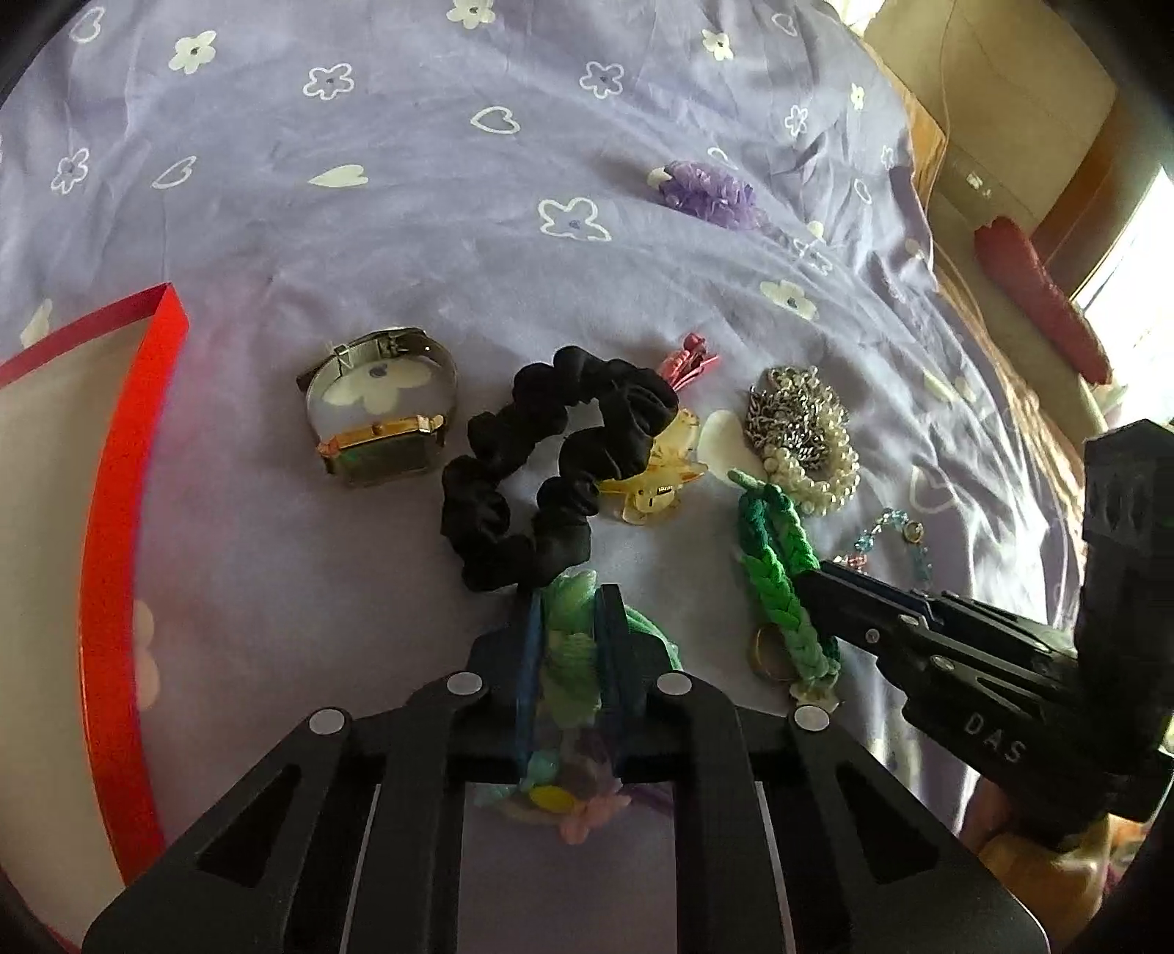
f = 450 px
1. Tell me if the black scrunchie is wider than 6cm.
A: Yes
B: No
B: No
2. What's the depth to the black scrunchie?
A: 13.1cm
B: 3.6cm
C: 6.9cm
A: 13.1cm
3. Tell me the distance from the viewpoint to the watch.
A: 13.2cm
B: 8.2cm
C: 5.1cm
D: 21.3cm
A: 13.2cm
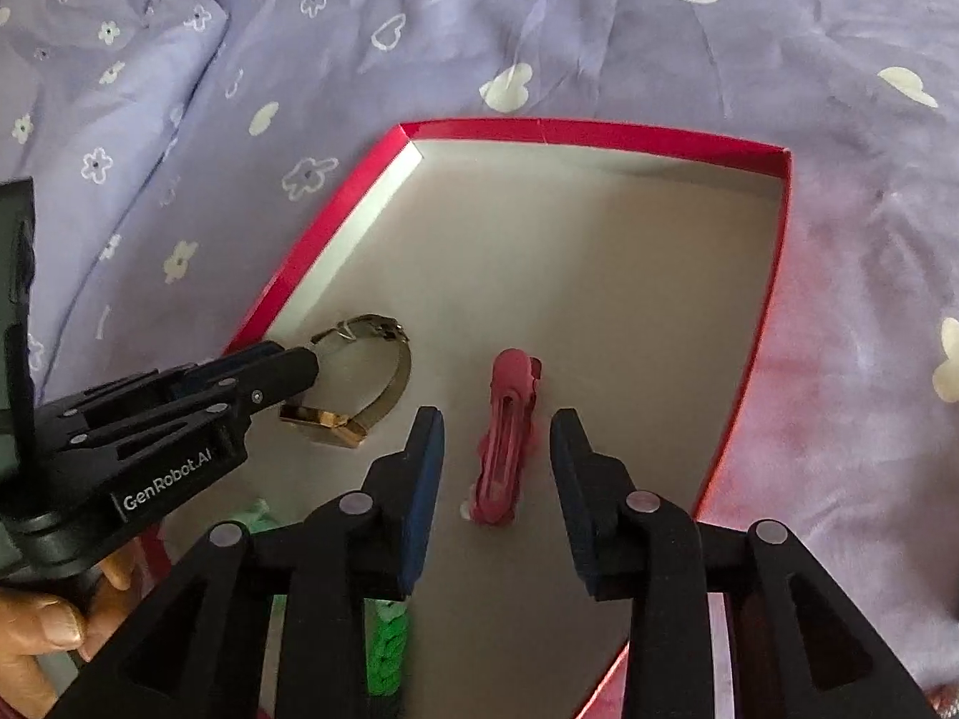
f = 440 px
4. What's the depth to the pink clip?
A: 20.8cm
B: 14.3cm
B: 14.3cm
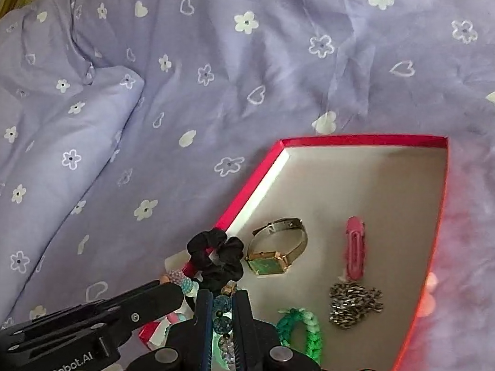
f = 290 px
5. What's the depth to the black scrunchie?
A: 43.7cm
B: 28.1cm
B: 28.1cm
